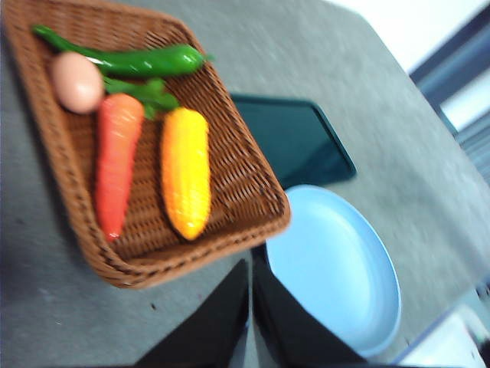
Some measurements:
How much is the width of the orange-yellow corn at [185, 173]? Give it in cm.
4.6cm

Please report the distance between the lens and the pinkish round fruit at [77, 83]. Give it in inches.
12.3in

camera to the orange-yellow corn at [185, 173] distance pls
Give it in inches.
12.4in

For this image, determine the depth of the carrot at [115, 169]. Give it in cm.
29.5cm

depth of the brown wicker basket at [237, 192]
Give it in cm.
37.1cm

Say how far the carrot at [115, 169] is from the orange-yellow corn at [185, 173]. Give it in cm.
5.9cm

